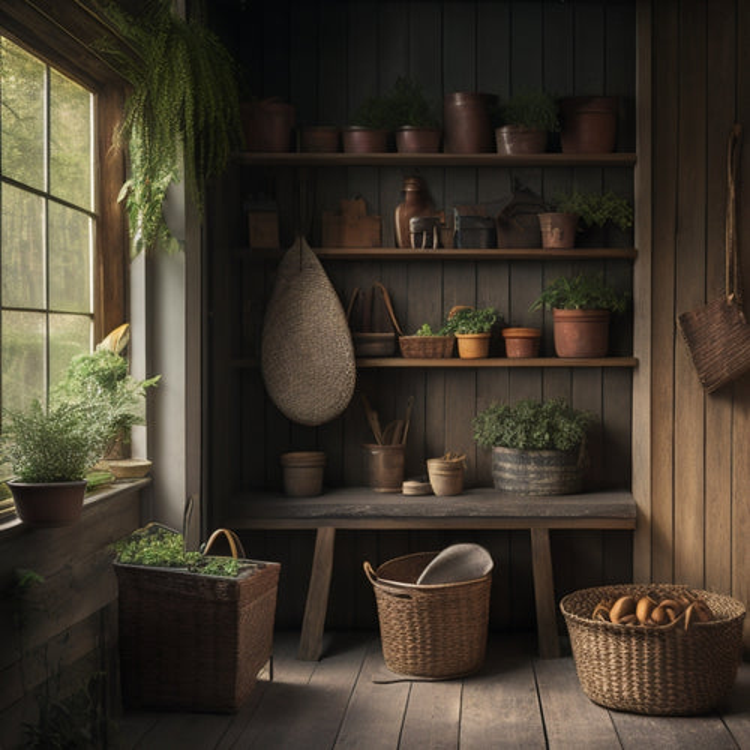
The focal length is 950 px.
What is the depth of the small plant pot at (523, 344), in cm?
392.0
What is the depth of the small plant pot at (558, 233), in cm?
388.7
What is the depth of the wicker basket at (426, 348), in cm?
391.2
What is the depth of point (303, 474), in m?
3.906
